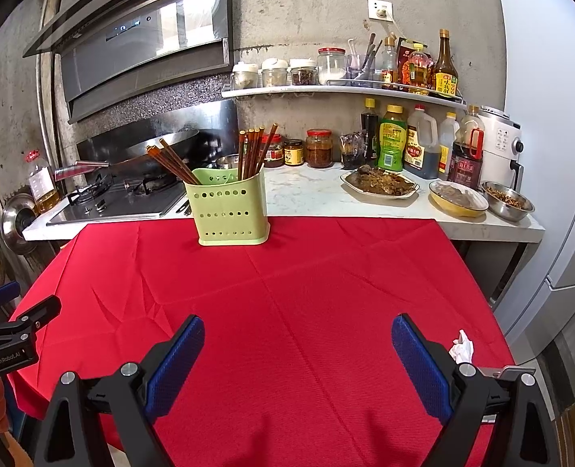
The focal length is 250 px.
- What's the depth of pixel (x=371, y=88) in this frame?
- 62.5 centimeters.
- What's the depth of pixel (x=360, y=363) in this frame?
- 25.4 centimeters.
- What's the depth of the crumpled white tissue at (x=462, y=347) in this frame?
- 21.8 centimeters.
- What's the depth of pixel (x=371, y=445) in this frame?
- 16.8 centimeters.
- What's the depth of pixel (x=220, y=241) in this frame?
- 46.8 centimeters.
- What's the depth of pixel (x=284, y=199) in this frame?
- 63.9 centimeters.
